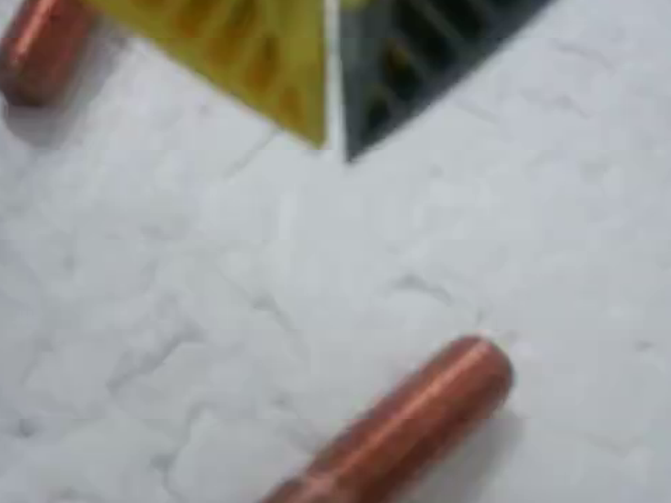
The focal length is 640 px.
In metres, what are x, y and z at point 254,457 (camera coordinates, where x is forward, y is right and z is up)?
(0.186, -0.024, -0.061)

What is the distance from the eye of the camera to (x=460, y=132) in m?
0.149

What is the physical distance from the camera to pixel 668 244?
154mm

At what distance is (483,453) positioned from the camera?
0.181 m

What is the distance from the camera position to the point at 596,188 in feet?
0.494

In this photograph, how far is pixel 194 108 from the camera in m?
0.149

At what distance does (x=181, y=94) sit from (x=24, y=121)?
0.130 ft

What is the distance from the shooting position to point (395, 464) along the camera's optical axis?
160 mm

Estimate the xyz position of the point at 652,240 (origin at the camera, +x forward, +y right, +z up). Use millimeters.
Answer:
(154, 75, 3)

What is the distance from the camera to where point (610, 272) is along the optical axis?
158mm

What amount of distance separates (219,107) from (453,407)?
0.302 feet

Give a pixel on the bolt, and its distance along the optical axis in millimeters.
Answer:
(357, 474), 160 millimeters

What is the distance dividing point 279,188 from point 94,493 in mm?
114

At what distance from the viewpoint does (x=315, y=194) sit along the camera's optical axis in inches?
6.14

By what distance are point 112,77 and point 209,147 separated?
27 mm
